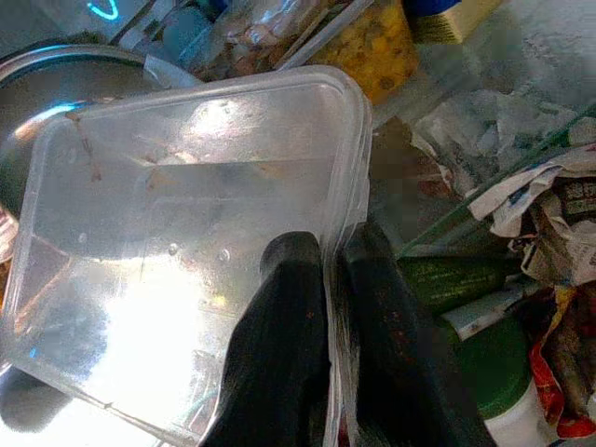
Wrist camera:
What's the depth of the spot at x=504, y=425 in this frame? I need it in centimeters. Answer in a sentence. Looking through the camera, the spot at x=504, y=425 is about 26.6 centimeters away.
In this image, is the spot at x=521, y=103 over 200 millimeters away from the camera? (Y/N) Y
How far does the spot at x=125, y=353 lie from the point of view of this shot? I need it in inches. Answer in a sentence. Looking through the camera, the spot at x=125, y=353 is about 6.0 inches away.
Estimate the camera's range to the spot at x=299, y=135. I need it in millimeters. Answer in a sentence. Looking through the camera, the spot at x=299, y=135 is about 130 millimeters away.
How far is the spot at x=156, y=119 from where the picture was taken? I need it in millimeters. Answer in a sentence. From where the picture was taken, the spot at x=156, y=119 is about 157 millimeters away.
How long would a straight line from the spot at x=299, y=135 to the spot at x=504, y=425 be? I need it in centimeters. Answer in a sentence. The segment joining the spot at x=299, y=135 and the spot at x=504, y=425 has a length of 26.7 centimeters.
